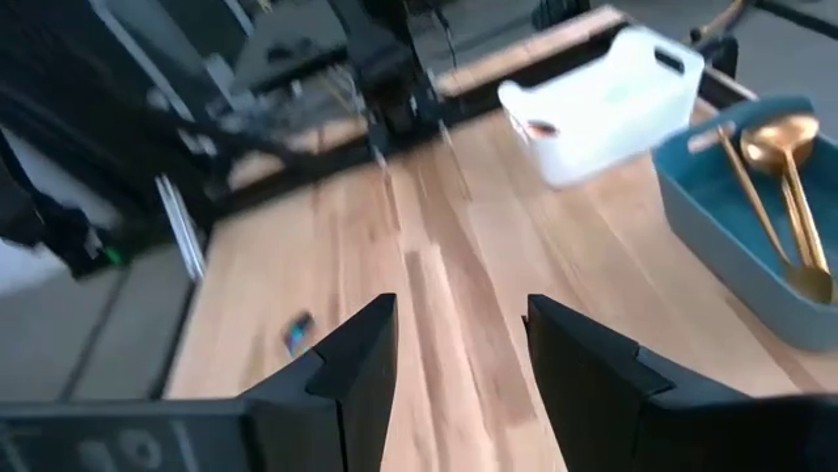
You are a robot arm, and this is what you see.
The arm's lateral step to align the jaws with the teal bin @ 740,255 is 21.2 centimetres to the right.
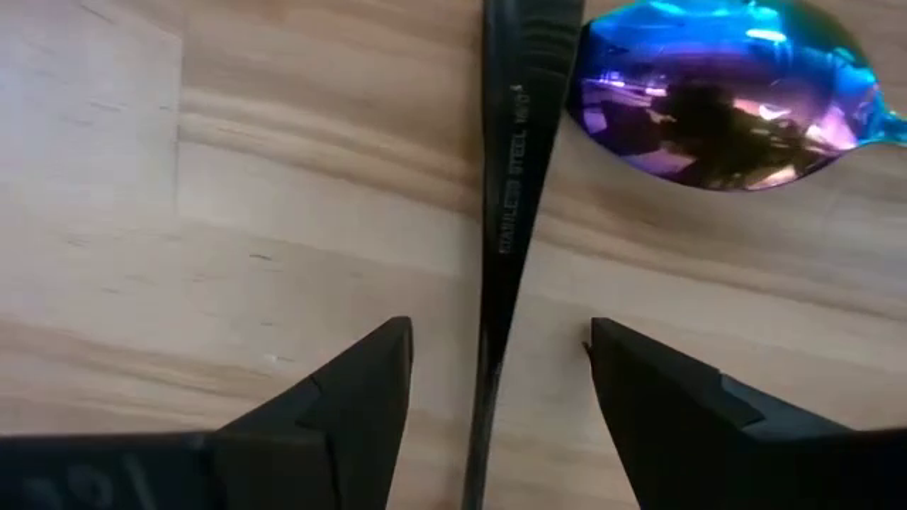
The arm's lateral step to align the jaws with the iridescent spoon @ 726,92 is 3.7 centimetres to the right.
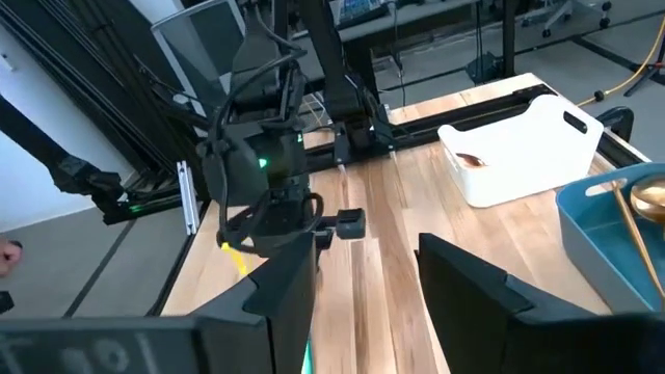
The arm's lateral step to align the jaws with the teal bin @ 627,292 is 24.3 centimetres to the right.
